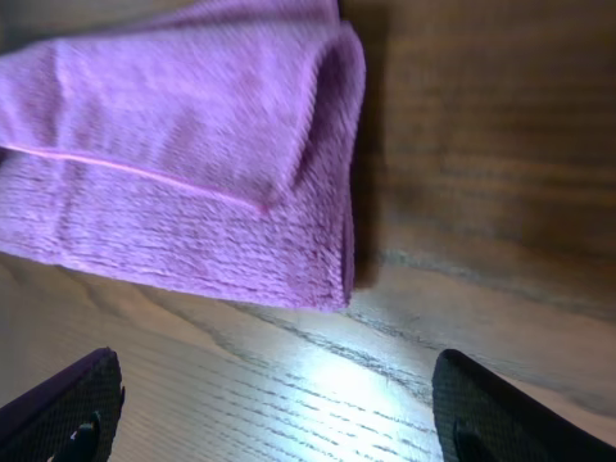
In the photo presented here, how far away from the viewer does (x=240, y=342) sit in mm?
176

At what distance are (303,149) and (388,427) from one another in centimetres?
10.1

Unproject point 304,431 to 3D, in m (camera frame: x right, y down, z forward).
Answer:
(-0.002, 0.079, 0.164)

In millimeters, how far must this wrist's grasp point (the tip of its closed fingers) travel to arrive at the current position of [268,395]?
84

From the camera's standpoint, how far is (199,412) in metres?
0.19

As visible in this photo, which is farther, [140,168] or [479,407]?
[140,168]

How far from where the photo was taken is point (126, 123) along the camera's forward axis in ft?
0.61

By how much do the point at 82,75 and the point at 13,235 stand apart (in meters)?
0.10

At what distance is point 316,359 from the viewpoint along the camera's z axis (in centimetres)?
16.0

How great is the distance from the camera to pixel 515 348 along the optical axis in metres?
0.13

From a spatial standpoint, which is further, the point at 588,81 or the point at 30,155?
the point at 30,155

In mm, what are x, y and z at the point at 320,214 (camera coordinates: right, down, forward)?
(4, -5, 140)

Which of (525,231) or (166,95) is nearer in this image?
(525,231)

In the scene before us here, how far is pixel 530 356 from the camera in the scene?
12.8cm

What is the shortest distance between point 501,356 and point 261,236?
0.281ft

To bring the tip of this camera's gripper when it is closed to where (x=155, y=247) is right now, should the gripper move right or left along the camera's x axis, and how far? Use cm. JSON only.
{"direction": "left", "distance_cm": 5.7}

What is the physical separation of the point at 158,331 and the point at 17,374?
0.480ft

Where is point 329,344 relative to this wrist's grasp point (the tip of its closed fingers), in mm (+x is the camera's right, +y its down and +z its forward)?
(16, 8, 63)

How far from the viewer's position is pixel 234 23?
0.546 ft

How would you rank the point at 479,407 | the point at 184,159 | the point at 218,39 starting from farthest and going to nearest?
the point at 184,159, the point at 218,39, the point at 479,407

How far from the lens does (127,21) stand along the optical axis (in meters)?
0.20

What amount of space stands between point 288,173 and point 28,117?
0.15 metres

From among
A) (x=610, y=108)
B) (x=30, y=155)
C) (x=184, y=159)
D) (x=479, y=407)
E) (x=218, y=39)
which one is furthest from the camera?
(x=30, y=155)

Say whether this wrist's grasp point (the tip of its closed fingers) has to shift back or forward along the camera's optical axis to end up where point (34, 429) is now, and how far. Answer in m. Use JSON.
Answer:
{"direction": "back", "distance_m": 0.034}

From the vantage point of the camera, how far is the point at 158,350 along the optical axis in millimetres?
199

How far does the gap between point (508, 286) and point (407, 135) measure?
56mm

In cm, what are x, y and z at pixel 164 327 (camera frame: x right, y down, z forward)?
(-7.0, 4.7, 19.6)
